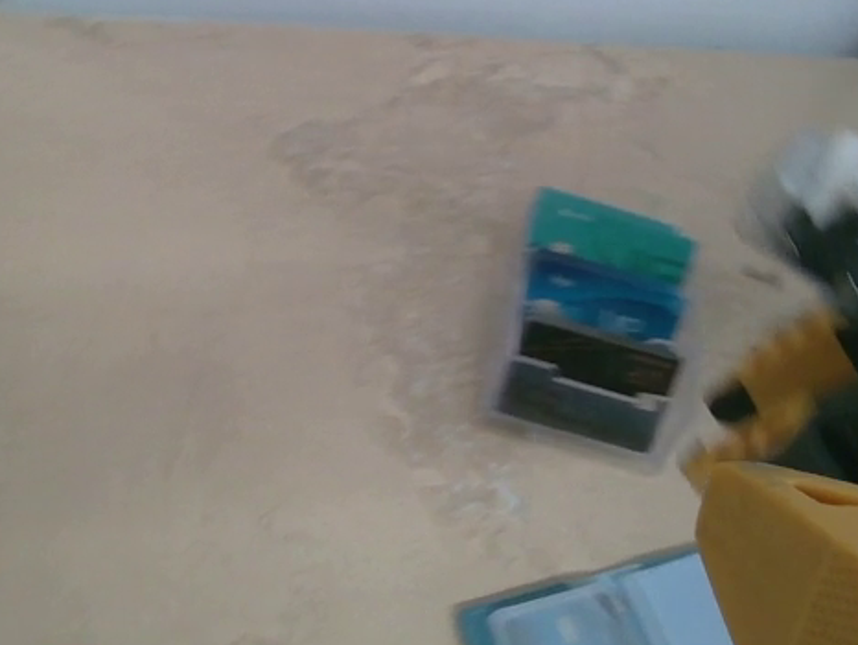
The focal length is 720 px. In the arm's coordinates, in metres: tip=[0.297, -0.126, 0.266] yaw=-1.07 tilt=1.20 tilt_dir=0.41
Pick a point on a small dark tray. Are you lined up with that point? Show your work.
Small dark tray: pixel (586, 397)
Spot straight below the gripper: below the image
Offset right in the image ≈ 0.182 m
Offset up in the image ≈ 0.156 m
Image right, in the arm's axes = (cos(yaw), sin(yaw)) = (cos(-1.07), sin(-1.07)) = (0.480, -0.877)
Image up, in the arm's axes = (-sin(yaw), cos(yaw)) = (0.877, 0.480)
Move = offset right * image right + offset up * image up = 0.182 * (0.480, -0.877) + 0.156 * (0.877, 0.480) = (0.224, -0.085) m
New position = tip + move = (0.297, -0.126) + (0.224, -0.085) = (0.521, -0.211) m
Length of the move = sqrt(0.224^2 + (-0.085)^2) = 0.240 m
Lined up (within 0.02 m)? 0.240 >= 0.02, so no
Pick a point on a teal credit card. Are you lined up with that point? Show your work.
Teal credit card: pixel (610, 234)
Spot straight below the gripper: below the image
Offset right in the image ≈ 0.200 m
Offset up in the image ≈ 0.242 m
Image right, in the arm's axes = (cos(yaw), sin(yaw)) = (cos(-1.07), sin(-1.07)) = (0.480, -0.877)
Image up, in the arm's axes = (-sin(yaw), cos(yaw)) = (0.877, 0.480)
Move = offset right * image right + offset up * image up = 0.200 * (0.480, -0.877) + 0.242 * (0.877, 0.480) = (0.308, -0.059) m
New position = tip + move = (0.297, -0.126) + (0.308, -0.059) = (0.605, -0.185) m
Length of the move = sqrt(0.308^2 + (-0.059)^2) = 0.314 m
Lined up (within 0.02 m)? 0.314 >= 0.02, so no
